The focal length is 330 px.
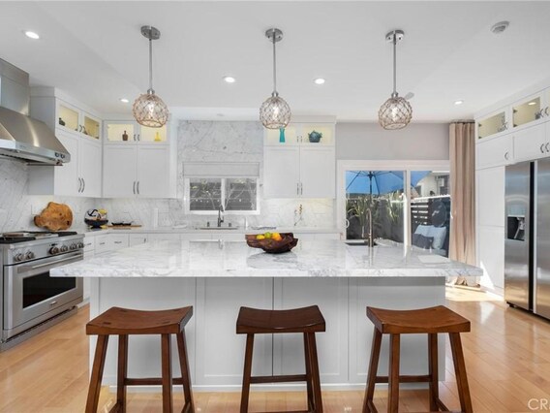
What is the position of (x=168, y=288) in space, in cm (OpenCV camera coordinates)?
(-67, 52, 209)

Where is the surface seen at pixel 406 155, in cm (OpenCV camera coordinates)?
(217, -84, 544)

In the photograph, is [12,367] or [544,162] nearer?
[12,367]

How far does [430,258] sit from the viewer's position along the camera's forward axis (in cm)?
203

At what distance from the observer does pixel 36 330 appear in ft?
10.5

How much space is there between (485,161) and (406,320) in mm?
3955

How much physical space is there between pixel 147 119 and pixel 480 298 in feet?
15.0

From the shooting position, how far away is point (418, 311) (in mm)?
1748

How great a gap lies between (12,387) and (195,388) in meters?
1.30

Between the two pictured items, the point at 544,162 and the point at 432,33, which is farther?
the point at 544,162

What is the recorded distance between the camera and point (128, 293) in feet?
6.83

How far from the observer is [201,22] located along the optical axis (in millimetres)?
2295

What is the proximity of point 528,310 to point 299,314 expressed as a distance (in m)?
3.40

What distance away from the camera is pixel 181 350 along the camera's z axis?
1671 millimetres

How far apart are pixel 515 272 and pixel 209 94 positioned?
4.12 meters

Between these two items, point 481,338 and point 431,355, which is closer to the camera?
point 431,355

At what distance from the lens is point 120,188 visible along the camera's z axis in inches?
193

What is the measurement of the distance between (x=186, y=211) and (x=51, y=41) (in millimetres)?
2969

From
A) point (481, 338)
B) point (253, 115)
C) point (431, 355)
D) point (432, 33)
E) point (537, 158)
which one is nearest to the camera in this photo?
point (431, 355)

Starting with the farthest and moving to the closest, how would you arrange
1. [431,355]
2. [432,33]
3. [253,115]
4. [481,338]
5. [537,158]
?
[253,115] → [537,158] → [481,338] → [432,33] → [431,355]

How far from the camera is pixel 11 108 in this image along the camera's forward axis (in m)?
3.26

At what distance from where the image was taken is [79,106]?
14.2 ft

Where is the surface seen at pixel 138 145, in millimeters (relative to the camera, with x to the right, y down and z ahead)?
(-2014, -895, 4911)
